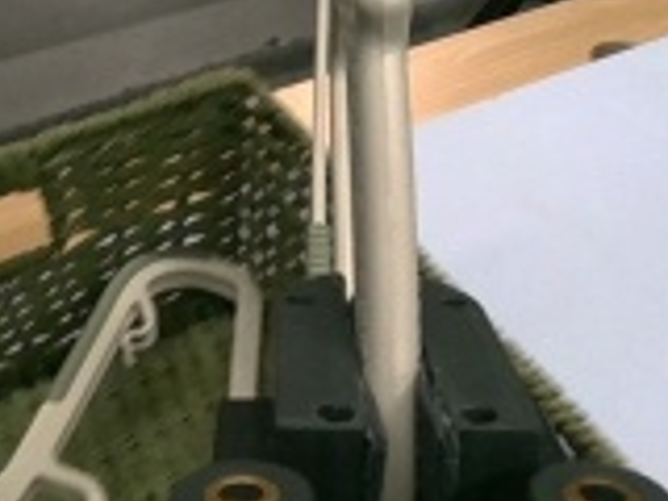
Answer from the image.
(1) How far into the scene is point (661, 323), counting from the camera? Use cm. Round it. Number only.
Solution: 45
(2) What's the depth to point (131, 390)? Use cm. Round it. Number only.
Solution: 38
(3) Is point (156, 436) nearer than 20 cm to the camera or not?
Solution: No.
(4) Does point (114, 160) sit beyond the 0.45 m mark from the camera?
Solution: No.
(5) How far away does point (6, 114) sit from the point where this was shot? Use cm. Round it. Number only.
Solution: 153
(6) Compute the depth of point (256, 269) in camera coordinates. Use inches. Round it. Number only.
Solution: 16
